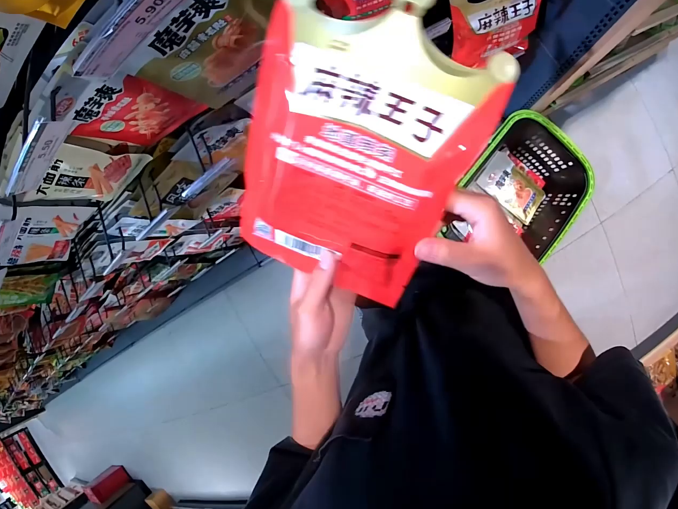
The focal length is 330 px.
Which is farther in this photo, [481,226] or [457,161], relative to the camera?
[481,226]

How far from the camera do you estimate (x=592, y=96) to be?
3.557 feet

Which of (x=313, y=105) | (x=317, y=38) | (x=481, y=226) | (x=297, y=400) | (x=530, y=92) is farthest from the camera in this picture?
(x=530, y=92)

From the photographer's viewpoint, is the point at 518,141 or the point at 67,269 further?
the point at 518,141

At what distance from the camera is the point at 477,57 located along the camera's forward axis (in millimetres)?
582

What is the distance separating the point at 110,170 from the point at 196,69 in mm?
247

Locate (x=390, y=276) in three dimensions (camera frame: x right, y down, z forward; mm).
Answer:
(48, 21, 307)

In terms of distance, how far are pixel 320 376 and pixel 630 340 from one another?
169.6cm

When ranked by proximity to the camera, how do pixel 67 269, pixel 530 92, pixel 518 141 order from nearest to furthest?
pixel 67 269 < pixel 530 92 < pixel 518 141

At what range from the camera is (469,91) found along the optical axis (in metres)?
0.197

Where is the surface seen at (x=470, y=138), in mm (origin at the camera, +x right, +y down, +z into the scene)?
(97, -85, 220)

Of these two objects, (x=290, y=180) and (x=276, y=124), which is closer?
(x=276, y=124)

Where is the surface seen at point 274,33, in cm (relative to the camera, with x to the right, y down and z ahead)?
(-4.7, -15.7, 19.5)

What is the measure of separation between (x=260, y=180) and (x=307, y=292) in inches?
4.40

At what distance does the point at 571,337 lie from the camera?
0.996 feet

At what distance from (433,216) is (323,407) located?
0.262 meters

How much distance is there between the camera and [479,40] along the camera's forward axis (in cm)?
52.2

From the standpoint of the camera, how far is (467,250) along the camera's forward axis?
259 mm

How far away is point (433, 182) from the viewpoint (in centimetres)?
24.0

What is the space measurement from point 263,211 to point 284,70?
0.424 feet

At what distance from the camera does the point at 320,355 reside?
1.118 feet

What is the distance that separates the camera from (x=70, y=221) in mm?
453

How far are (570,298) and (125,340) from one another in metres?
2.295
